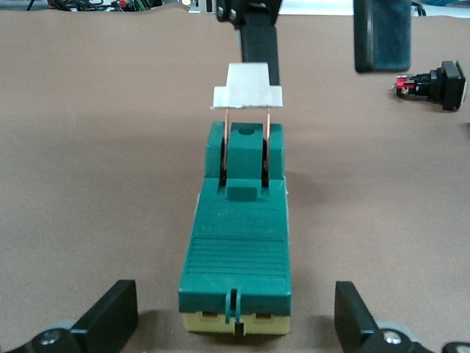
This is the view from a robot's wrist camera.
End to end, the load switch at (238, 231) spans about 0.11 m.
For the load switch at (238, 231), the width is 0.04 m.
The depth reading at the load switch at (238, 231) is 0.15 m.
